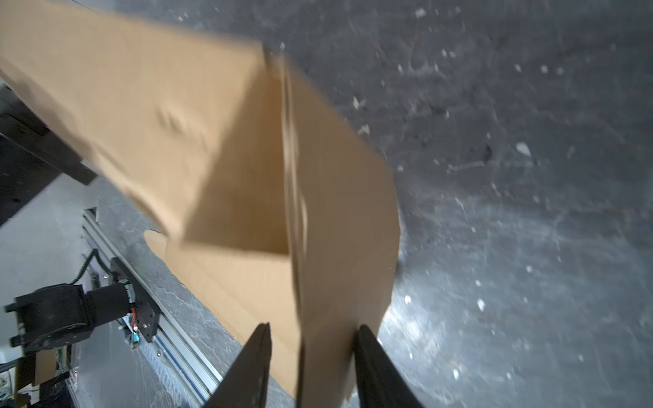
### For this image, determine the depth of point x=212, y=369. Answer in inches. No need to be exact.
13 inches

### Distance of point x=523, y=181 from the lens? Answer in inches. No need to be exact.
6 inches

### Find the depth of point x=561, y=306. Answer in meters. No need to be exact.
0.15 meters

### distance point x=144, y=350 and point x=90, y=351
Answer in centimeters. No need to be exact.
34 centimeters

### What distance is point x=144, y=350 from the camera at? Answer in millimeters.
447 millimeters

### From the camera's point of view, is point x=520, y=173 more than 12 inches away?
nope

